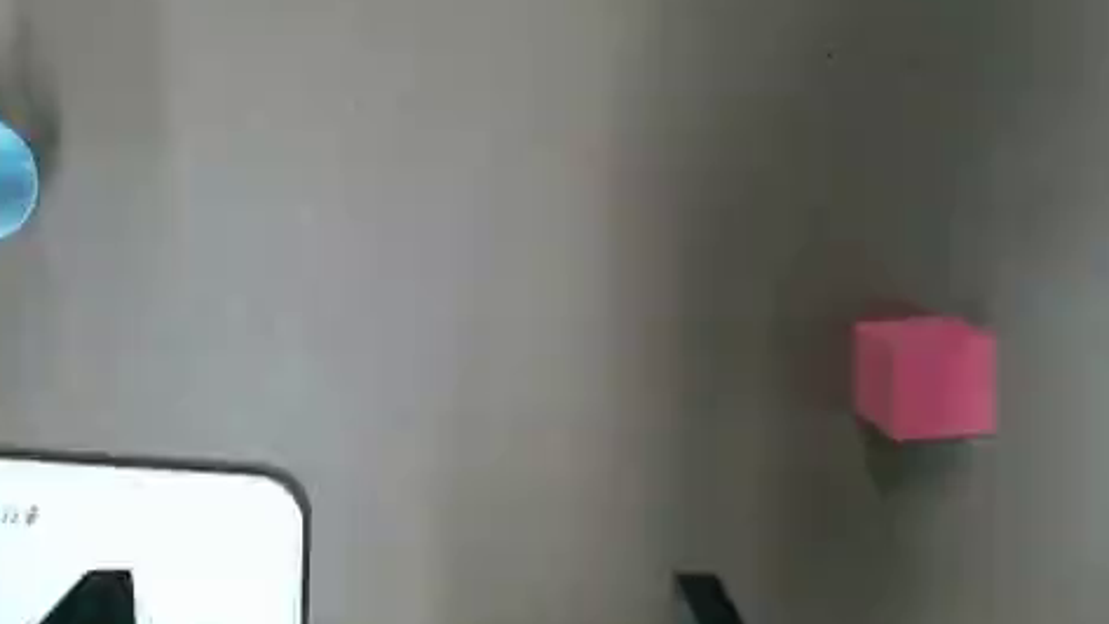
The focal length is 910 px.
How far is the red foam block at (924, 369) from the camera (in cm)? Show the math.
True size: about 7.8 cm
Edges: (924, 317), (924, 439)
Size in the image = 439 - 317 = 122 px
Distance from the camera = focal length * true size / size in the image = 910 * 7.8 / 122 = 58.2 cm
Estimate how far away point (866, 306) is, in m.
0.594
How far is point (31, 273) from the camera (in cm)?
60.3
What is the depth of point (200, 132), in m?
0.583
